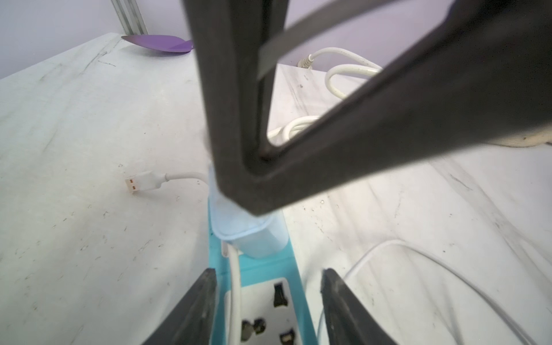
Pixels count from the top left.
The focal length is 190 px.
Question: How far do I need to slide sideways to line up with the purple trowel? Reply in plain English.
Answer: Probably 6.7 inches left.

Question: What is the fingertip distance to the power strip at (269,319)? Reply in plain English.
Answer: 0.6 inches, roughly.

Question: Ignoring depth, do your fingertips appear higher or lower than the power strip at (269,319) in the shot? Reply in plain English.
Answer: In the shot, the fingertips appear higher than the power strip at (269,319).

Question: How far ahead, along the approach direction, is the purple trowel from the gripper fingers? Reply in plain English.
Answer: 14.1 inches ahead.

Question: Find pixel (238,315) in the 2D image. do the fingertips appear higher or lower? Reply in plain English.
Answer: The fingertips are higher in the 2D image.

